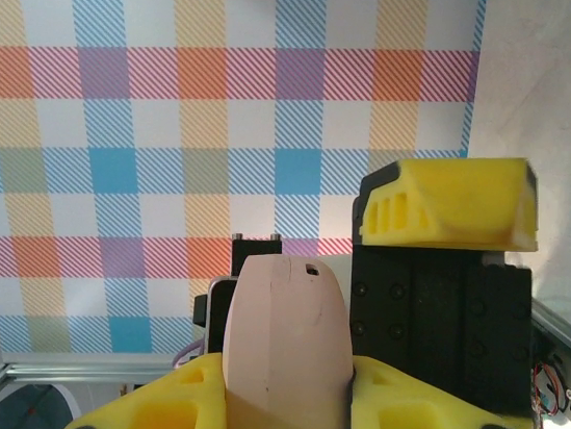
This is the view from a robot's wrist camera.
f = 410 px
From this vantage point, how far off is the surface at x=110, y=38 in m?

0.718m

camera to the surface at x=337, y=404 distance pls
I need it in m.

0.078m

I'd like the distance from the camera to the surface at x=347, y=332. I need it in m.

0.085m

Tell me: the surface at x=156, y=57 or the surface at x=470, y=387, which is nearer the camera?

the surface at x=470, y=387

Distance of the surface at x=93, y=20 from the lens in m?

0.710m

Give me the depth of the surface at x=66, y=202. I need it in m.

0.786m

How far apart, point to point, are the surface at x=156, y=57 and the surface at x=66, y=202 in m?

0.328m

